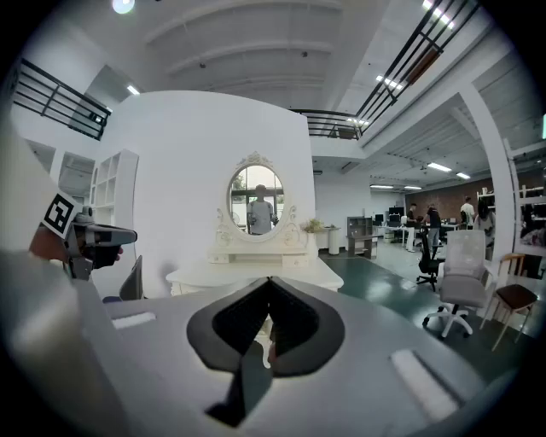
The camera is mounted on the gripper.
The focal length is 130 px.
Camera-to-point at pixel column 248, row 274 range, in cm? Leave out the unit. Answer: 70.9
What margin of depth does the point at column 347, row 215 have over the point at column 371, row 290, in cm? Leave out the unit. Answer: 222.2
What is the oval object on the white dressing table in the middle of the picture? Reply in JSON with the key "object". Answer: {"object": "mirror"}
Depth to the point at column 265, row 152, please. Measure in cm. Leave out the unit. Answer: 100.5
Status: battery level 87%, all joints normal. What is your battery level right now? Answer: It's at 87%.
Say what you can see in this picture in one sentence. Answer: A black gripper is in front of a white dressing table with an ornate oval mirror, inside a large open room with chairs and people to the right.
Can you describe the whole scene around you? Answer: You are in a large, bright indoor space with a high white ceiling and black railings on an upper level. Ahead is a white vanity with an ornate mirror against a white partition wall, with white shelves to the left. On the right, there are several chairs on a green floor, and a few people are standing further back.
